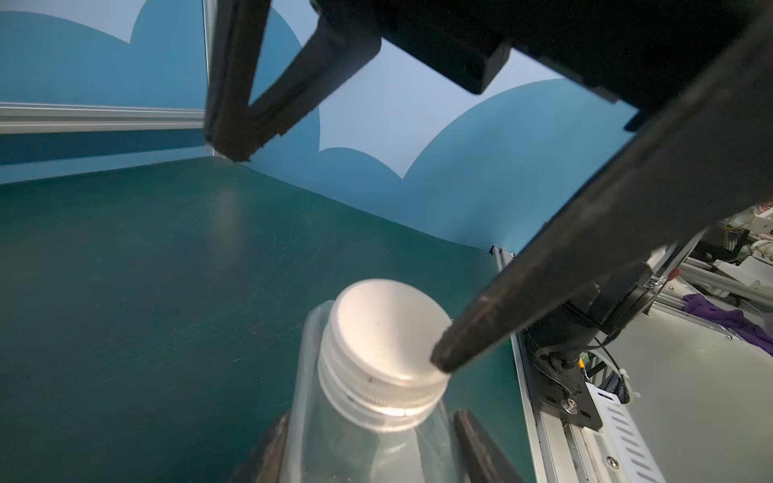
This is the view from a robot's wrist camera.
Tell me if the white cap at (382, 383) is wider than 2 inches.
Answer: no
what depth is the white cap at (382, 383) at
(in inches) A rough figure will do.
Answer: 3 inches
